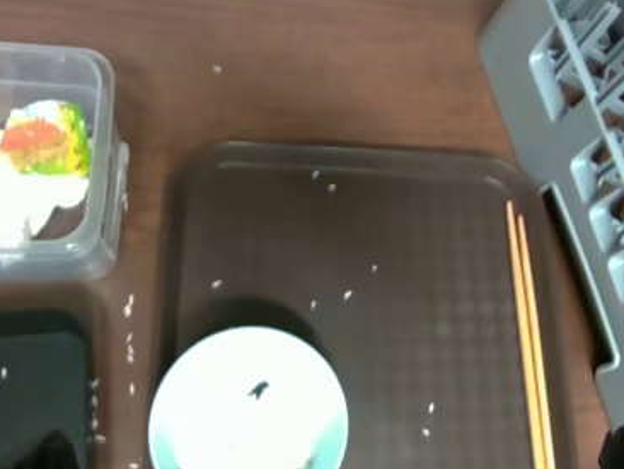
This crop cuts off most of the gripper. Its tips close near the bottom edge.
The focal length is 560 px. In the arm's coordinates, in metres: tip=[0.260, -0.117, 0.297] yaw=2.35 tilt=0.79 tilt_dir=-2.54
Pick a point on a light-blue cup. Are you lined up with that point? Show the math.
Light-blue cup: at (260, 347)
Going straight down, the gripper lands at: (261, 446)
Offset right in the image ≈ -0.005 m
Offset up in the image ≈ 0.062 m
Image right, in the arm's axes = (cos(yaw), sin(yaw)) = (cos(2.35), sin(2.35)) = (-0.703, 0.711)
Image up, in the arm's axes = (-sin(yaw), cos(yaw)) = (-0.711, -0.703)
Move = offset right * image right + offset up * image up = -0.005 * (-0.703, 0.711) + 0.062 * (-0.711, -0.703) = (-0.041, -0.047) m
Target = tip + move = (0.260, -0.117) + (-0.041, -0.047) = (0.219, -0.164) m
Length of the move = sqrt((-0.041)^2 + (-0.047)^2) = 0.062 m
Lined up (within 0.02 m)? 0.062 >= 0.02, so no
